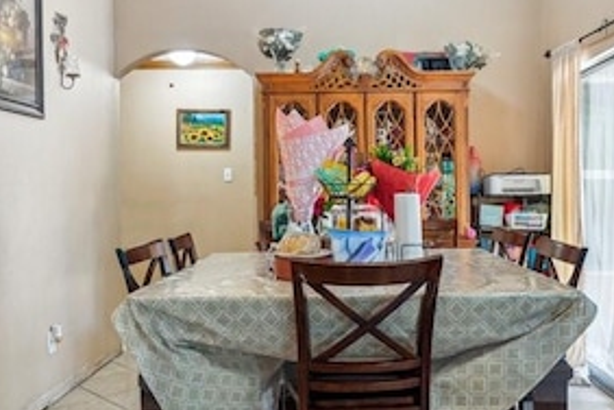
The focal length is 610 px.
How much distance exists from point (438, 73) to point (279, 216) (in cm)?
178

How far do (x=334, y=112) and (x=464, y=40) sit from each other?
115cm

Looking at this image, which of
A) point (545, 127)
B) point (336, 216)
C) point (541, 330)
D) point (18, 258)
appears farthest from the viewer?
point (545, 127)

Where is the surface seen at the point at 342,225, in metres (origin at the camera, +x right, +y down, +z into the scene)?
(0.13, 0.07, 2.01)

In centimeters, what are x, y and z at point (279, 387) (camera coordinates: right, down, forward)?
(-8, 57, 196)

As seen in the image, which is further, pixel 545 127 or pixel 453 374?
pixel 545 127

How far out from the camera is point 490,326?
5.65 ft

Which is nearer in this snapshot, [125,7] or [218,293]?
[218,293]

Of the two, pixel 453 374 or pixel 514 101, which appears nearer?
pixel 453 374

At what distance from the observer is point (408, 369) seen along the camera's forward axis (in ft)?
5.54

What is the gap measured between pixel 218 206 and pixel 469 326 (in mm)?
3609

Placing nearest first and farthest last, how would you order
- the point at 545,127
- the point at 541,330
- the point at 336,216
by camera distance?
the point at 541,330, the point at 336,216, the point at 545,127

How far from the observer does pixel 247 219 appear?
5.12 meters

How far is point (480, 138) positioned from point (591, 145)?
2.71 ft

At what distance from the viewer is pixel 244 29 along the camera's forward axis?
427cm

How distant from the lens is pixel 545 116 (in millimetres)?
4146

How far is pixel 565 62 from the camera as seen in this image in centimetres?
361

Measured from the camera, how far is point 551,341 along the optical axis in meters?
1.71

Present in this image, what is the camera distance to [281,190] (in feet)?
12.7

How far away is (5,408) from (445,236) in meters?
2.54

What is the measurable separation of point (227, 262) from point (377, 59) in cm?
191

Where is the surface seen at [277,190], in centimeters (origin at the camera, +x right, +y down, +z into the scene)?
(-17, -10, 388)

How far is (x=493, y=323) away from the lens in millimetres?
1722
